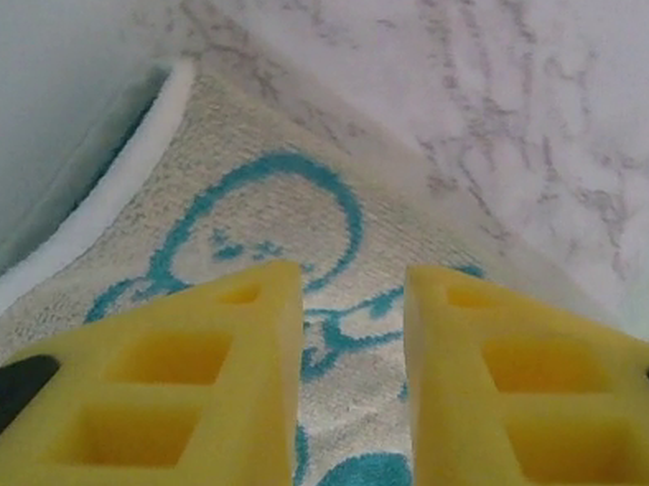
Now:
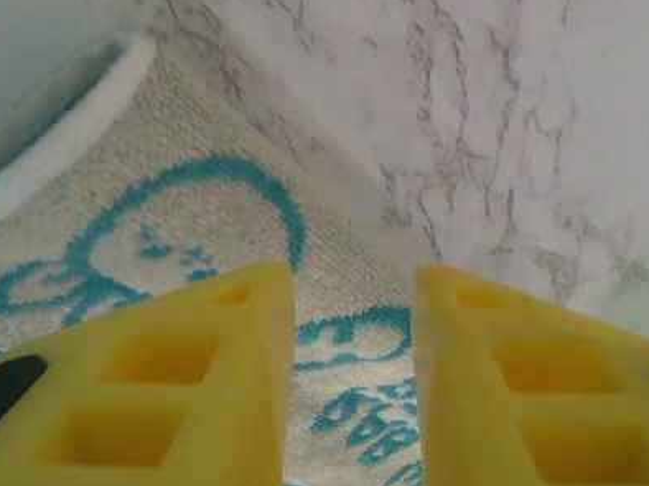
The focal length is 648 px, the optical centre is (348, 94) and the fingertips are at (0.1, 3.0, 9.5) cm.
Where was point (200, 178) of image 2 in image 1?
[257, 178]
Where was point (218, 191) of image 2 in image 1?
[275, 187]
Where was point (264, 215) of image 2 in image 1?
[321, 201]
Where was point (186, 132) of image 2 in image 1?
[237, 138]
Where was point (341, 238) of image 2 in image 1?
[395, 210]
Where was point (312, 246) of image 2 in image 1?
[369, 222]
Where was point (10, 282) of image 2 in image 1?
[104, 304]
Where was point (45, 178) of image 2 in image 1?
[121, 203]
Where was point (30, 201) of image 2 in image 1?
[112, 225]
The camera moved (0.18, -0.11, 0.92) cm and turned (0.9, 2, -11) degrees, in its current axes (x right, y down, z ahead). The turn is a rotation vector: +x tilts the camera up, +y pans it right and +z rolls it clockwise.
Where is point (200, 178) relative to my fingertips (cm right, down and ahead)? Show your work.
In image 1: (257, 178)
Lens distortion: small, but the shift is too small to rely on once the turn is undone
Estimated depth ≈ 13.6 cm
Right of the camera = (x - centre x) × depth / focal length = (200 - 348) × 13.6 / 648 = -3.1 cm
Down from the camera = (y - centre y) × depth / focal length = (178 - 94) × 13.6 / 648 = 1.8 cm
Offset = (right, down, depth) - fingertips = (-3.1, 1.8, 13.6) - (0.1, 3.0, 9.5) = (-3.2, -1.2, 4.1) cm
Is that point where the fingertips would close? no
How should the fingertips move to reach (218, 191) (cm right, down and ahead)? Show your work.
In image 1: (275, 187)
Lens distortion: small
Without the rotation = (275, 187) rotated by (-0.9, -2, 11) degrees = (234, 180)
Parallax in x = 234 - 218 = 16 px
Pixels from centre = 234 - 348 = -114 px
Depth = (focal length × move right - pixels from centre × move ahead) / parallax = (648 × 0.18 - (-114) × 0.92) / 16 = (116.64 - (-104.88)) / 16 = 221.52 / 16 = 13.8 cm
Right of the camera = (x - centre x) × depth / focal length = (218 - 348) × 13.8 / 648 = -2.8 cm
Down from the camera = (y - centre y) × depth / focal length = (191 - 94) × 13.8 / 648 = 2.1 cm
Offset = (right, down, depth) - fingertips = (-2.8, 2.1, 13.8) - (0.1, 3.0, 9.5) = (-2.9, -0.9, 4.3) cm
Is that point where the fingertips would close? no
